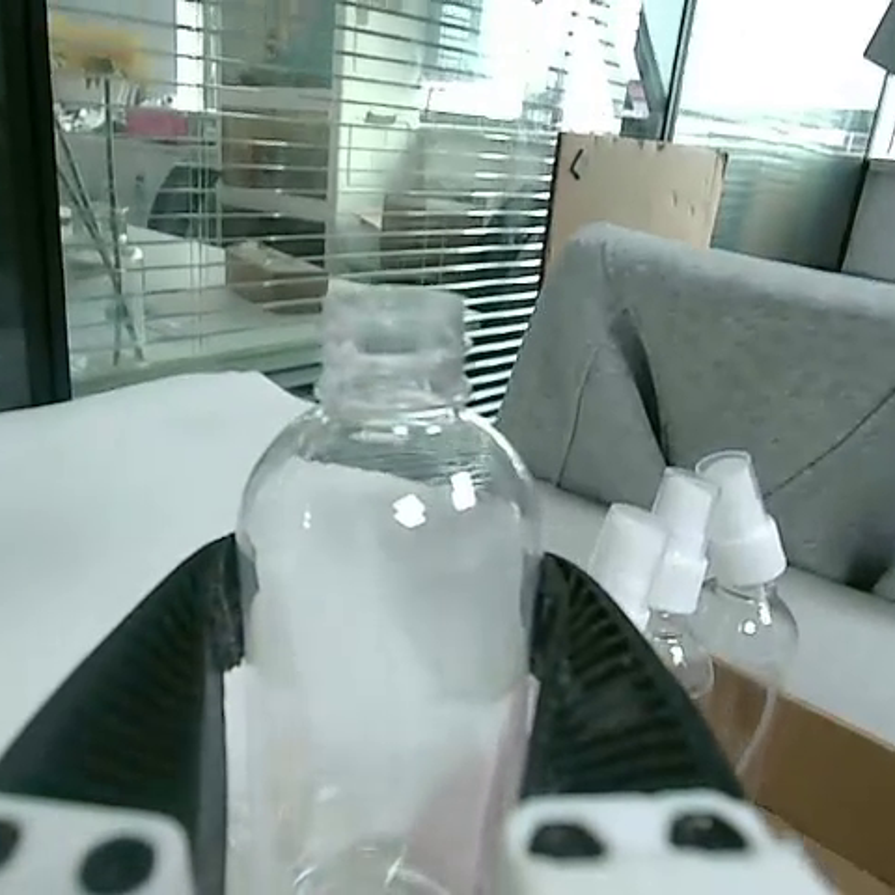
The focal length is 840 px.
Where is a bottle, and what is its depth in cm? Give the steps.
Pixel: (388, 530)
Edges: (243, 592), (534, 592)
Apparent size = 534 - 243 = 291 px
Actual size ~ 4.4 cm
Distance = focal length * actual size / apparent size = 840 * 4.4 / 291 = 12.7 cm
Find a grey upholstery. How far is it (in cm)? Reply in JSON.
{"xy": [670, 353], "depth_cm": 43.8}
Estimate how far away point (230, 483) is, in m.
0.571
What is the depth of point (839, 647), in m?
0.457
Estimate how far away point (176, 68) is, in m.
0.738
